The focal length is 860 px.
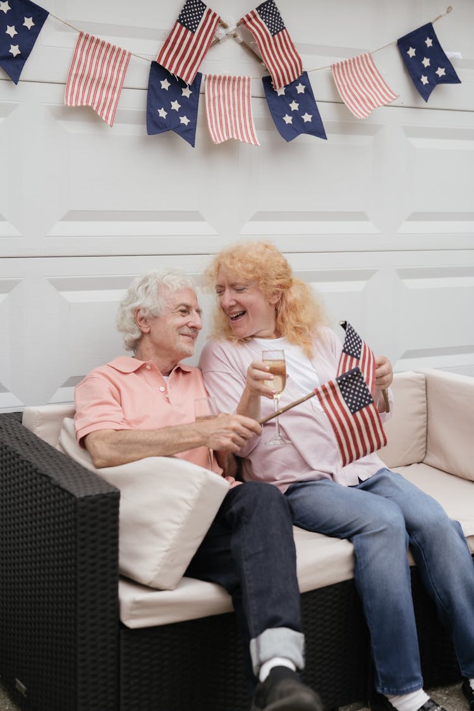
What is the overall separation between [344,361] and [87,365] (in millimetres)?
928

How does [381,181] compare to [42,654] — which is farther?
[381,181]

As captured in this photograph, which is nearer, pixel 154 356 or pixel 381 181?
pixel 154 356

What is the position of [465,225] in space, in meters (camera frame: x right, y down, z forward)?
(1.00, -0.57, 3.77)

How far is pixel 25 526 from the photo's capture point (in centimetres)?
227

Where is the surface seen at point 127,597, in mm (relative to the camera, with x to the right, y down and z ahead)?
(-263, 582, 2068)

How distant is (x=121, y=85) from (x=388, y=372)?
132 centimetres

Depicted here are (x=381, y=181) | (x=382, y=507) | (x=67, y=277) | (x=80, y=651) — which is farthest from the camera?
(x=381, y=181)

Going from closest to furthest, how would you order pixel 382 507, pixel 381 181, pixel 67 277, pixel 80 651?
1. pixel 80 651
2. pixel 382 507
3. pixel 67 277
4. pixel 381 181

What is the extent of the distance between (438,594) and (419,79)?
2073 millimetres

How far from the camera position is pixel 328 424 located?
2.79m

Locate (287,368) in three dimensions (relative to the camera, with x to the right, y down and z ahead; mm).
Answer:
(167, 42, 2869)

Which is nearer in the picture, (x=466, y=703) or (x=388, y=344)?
(x=466, y=703)

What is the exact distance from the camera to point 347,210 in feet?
11.3

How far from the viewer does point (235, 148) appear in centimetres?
318

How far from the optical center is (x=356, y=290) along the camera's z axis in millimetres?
3518

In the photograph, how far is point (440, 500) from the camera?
2.93 meters

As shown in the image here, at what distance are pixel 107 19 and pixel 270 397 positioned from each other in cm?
144

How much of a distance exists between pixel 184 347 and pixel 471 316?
1651mm

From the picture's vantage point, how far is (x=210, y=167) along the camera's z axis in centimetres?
314

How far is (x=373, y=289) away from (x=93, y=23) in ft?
4.92

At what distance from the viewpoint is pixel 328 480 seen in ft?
8.75

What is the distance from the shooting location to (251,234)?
10.7 feet
